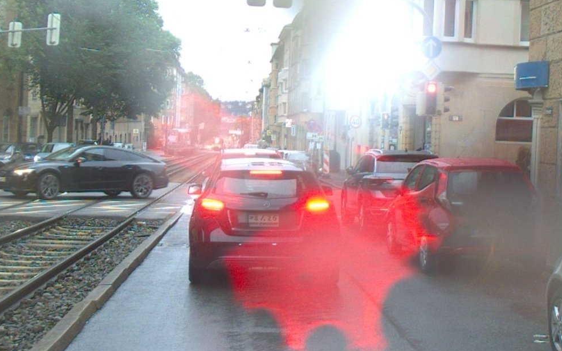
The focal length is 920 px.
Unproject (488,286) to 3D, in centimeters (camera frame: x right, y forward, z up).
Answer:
(242, 1083, -124)

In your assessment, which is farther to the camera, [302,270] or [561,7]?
[561,7]

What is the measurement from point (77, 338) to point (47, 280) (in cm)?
340

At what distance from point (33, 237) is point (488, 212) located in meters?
8.47

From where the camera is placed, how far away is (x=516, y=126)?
42.3m

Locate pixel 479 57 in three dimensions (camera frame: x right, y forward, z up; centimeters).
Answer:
(802, 3719, 456)

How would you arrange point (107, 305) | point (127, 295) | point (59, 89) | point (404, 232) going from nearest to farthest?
point (107, 305) < point (127, 295) < point (404, 232) < point (59, 89)

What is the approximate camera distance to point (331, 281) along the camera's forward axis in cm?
1050

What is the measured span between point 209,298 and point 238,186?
4.14 ft

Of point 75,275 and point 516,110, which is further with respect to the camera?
point 516,110

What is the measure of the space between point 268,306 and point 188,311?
1.66m

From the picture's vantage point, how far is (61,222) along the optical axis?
1904 centimetres

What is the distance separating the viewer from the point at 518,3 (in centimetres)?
3724

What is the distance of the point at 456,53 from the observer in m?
36.7

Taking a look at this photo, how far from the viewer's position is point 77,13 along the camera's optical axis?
5894cm

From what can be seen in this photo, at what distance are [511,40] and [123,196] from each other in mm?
18324

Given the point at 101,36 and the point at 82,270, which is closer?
the point at 82,270

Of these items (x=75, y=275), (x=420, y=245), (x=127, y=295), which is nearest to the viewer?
(x=127, y=295)

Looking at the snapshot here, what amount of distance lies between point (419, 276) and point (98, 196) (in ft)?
54.0

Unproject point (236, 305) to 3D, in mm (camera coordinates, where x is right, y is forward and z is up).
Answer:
(-487, 10200, -1371)

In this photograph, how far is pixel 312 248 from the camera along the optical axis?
409 inches

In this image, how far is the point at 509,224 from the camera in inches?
465

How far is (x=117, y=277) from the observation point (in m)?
10.5
